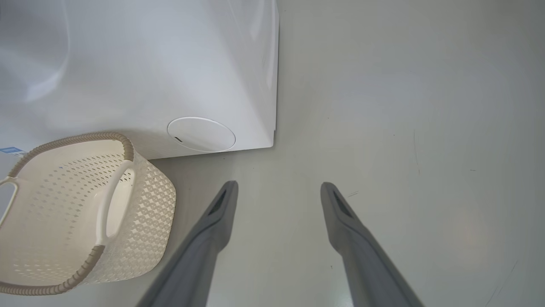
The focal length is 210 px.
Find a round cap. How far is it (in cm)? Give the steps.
Pixel: (201, 134)
Endpoints: (167, 126), (235, 142)
Span in pixels = sqrt((235 - 167)**2 + (142 - 126)**2) = 70 px
Actual span ~ 10.6 cm
Distance = focal length * actual span / span in pixels = 210 * 10.6 / 70 = 31.8 cm
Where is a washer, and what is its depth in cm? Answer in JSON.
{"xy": [170, 63], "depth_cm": 21.5}
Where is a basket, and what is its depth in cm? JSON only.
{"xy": [140, 199], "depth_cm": 29.9}
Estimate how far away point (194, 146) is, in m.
0.367
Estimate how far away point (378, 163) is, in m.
0.326
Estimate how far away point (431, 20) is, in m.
0.455
